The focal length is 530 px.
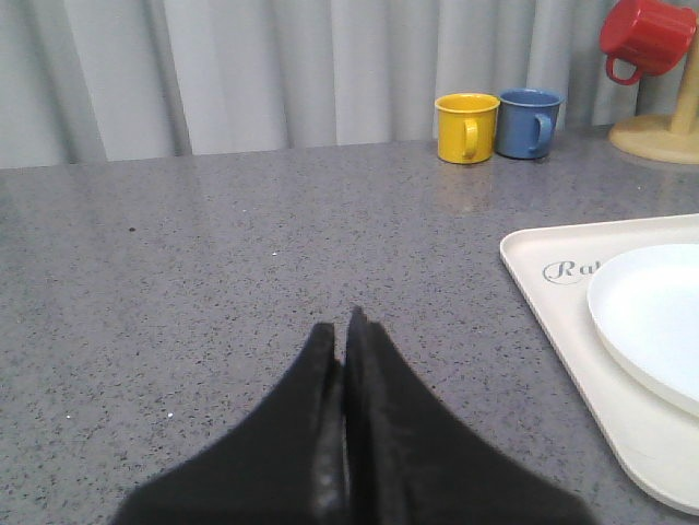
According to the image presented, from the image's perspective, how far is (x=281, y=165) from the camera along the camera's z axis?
685 millimetres

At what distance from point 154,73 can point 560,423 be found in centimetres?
61.6

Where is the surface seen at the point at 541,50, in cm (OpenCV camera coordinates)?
(24.3, -23.9, 68.9)

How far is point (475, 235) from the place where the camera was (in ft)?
1.63

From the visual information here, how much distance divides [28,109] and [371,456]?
0.77 m

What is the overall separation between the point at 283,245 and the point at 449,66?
353 millimetres

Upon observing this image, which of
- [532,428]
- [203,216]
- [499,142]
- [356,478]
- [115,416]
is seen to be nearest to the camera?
[356,478]

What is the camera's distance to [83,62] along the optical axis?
66.5 cm

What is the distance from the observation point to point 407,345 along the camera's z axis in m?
0.37

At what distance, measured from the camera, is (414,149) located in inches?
27.87

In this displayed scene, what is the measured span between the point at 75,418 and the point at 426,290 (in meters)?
0.26

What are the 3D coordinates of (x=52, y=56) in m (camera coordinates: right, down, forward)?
(-0.376, -0.230, 0.683)

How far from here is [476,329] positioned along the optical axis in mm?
382

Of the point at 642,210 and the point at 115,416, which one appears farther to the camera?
the point at 642,210

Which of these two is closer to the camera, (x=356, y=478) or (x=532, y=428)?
(x=356, y=478)

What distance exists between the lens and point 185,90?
2.266ft

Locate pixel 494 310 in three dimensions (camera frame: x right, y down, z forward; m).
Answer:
(0.107, 0.054, 0.401)

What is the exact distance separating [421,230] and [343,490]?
0.44 meters

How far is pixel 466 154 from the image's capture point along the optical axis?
636mm

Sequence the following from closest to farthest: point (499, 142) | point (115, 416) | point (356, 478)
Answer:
point (356, 478), point (115, 416), point (499, 142)

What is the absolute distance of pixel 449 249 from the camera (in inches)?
18.86

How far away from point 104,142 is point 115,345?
16.34 inches

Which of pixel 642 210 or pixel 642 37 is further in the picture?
pixel 642 37
